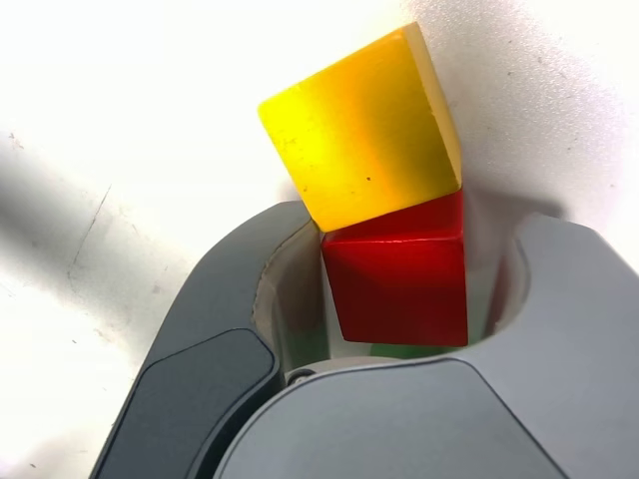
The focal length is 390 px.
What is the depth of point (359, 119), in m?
0.09
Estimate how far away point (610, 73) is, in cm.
10.6
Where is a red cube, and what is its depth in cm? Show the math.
Position in the image: (401, 289)
Endpoints: (327, 272), (464, 267)
Apparent size = √((464 - 327)² + (272 - 267)²) = 137 px
Real size ≈ 3.9 cm
Distance from the camera = focal length × real size / apparent size = 390 × 3.9 / 137 = 11.1 cm
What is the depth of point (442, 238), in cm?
10.2
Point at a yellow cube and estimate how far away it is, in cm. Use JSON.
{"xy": [369, 140], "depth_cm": 9.6}
